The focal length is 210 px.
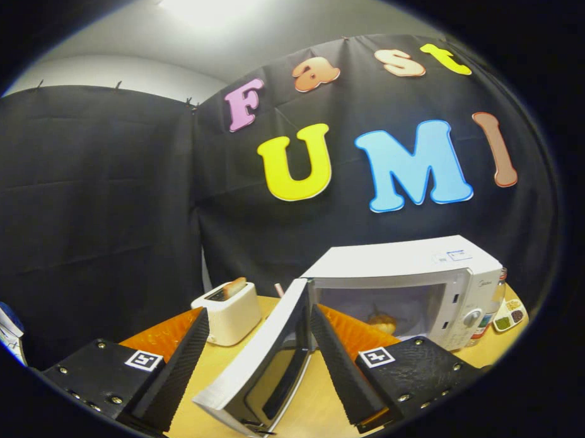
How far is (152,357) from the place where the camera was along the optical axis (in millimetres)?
55

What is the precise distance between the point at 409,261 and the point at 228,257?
0.774 metres

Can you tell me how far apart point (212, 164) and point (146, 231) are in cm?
48.6

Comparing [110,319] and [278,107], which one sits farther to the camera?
[278,107]

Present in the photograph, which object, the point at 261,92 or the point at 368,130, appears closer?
the point at 368,130

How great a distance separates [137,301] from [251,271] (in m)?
0.533

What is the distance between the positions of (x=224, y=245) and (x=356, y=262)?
0.673 meters

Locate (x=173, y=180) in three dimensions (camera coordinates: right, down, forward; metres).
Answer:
(-0.558, -0.222, 0.855)

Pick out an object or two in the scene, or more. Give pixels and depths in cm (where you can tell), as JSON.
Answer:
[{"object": "orange mat", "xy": [166, 336], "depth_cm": 8.2}, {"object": "swung-open microwave door", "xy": [260, 365]}, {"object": "wooden counter", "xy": [314, 408]}]

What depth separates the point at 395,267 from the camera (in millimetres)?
347

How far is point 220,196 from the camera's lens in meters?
0.914

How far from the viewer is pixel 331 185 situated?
704 mm

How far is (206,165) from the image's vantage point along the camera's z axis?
37.47 inches

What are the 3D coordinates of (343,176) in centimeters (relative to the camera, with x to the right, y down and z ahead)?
(17.8, -16.6, 68.0)

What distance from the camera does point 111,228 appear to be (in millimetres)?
569

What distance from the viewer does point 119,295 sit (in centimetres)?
54.0

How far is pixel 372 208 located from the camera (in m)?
0.642

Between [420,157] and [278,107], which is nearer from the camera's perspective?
[420,157]
